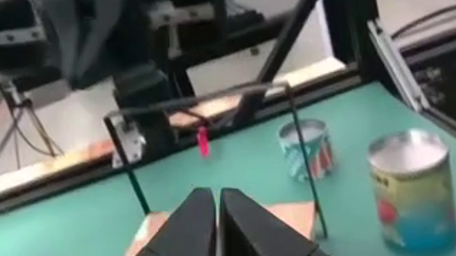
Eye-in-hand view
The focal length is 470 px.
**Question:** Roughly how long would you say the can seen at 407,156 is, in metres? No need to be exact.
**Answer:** approx. 0.11 m

